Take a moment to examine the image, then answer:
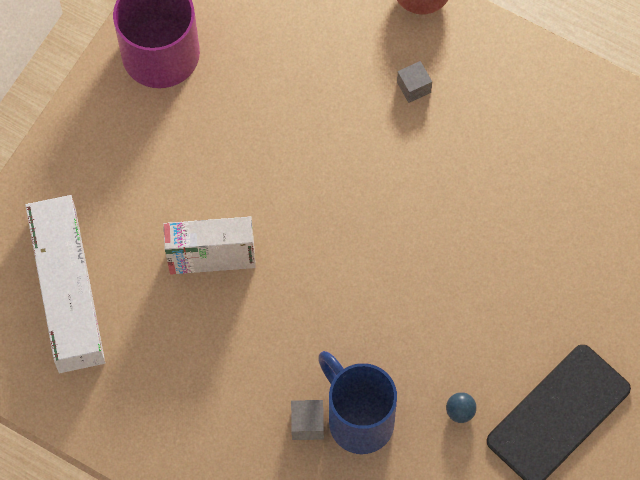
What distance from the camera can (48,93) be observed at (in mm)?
2948

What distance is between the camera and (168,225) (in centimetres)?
206.0

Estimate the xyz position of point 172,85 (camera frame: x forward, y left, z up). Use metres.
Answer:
(2.196, 0.159, 0.167)

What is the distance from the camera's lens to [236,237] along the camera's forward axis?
2054mm

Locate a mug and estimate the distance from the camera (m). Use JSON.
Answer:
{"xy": [359, 404], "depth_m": 2.062}

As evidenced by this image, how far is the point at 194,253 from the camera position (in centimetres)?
206.8

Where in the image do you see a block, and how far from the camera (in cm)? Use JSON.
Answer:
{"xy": [414, 81], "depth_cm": 216.8}

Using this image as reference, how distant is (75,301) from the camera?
2.064 meters

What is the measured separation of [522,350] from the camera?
6.845 ft

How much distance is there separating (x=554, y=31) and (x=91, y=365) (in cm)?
115.4

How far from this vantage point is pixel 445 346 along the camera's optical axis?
2.088 meters

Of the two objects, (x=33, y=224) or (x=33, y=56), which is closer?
(x=33, y=224)

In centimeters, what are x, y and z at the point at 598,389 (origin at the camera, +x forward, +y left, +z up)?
(206.2, -28.3, -15.2)

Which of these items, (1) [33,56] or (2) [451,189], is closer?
(2) [451,189]

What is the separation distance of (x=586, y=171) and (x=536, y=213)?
0.239ft

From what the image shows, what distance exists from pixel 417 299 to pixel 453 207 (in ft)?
0.362

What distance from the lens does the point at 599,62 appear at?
2.205m

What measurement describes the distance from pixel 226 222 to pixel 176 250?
0.058m
